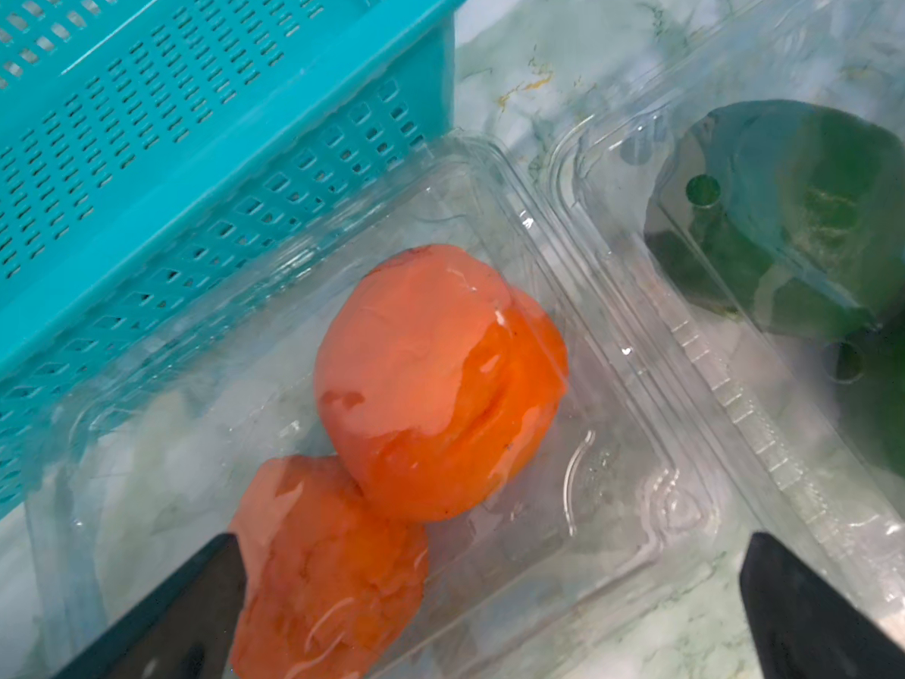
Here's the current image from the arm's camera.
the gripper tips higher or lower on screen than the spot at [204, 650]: higher
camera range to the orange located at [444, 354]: 141mm
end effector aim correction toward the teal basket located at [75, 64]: left by 235mm, up by 55mm
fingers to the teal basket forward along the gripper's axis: 251mm
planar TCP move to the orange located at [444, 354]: left by 10mm, up by 5mm
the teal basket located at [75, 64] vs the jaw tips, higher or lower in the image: higher
